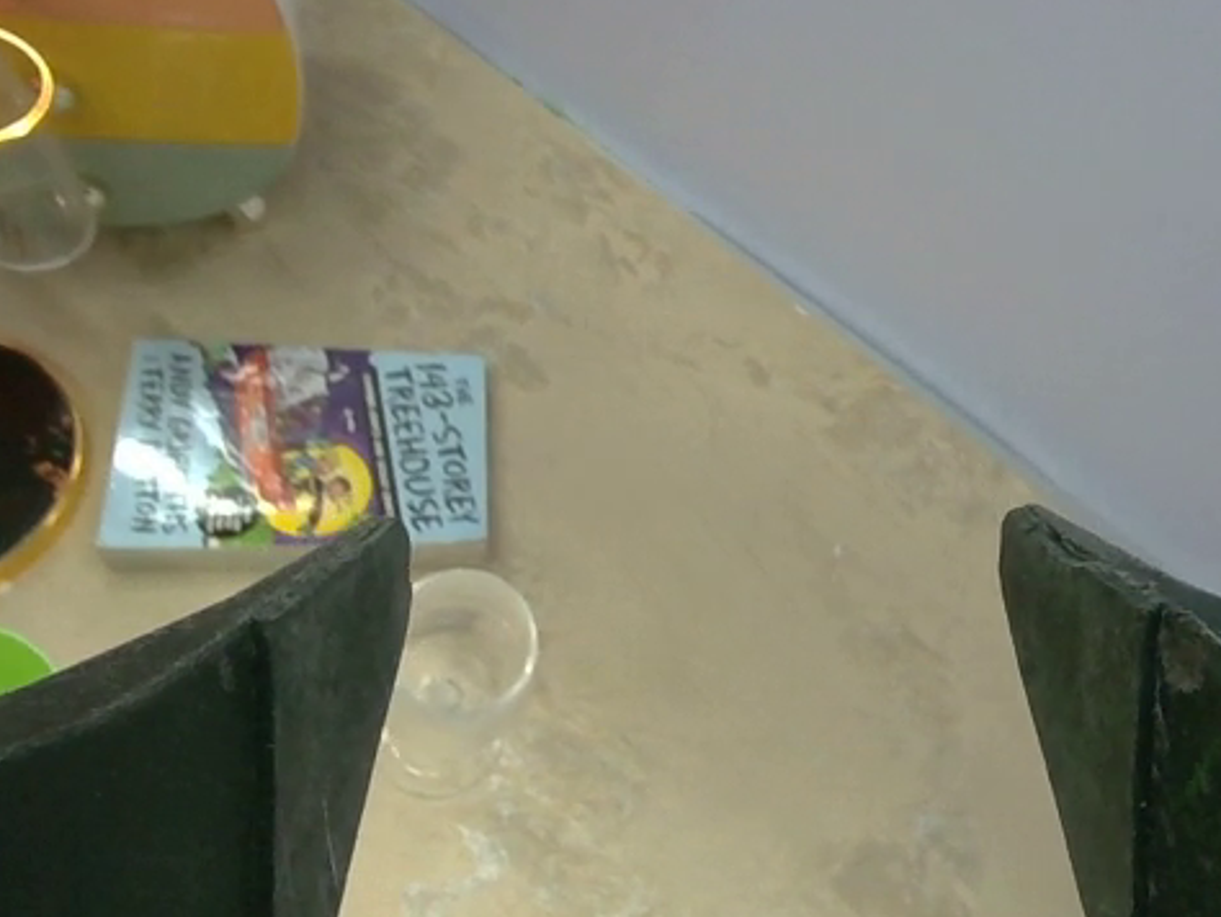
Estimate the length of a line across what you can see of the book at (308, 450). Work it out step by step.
Real size ~ 19.7 cm
Endpoints: (114, 450), (485, 450)
Size in pixels = 485 - 114 = 371 px
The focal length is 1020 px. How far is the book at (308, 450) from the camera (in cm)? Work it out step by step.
Depth = focal length * real size / size in pixels = 1020 * 19.7 / 371 = 54.2 cm
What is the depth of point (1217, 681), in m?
0.086
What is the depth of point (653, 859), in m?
0.538
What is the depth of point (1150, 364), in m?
0.647
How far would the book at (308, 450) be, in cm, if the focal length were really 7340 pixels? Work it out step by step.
Depth = focal length * real size / size in pixels = 7340 * 19.7 / 371 = 389.8 cm
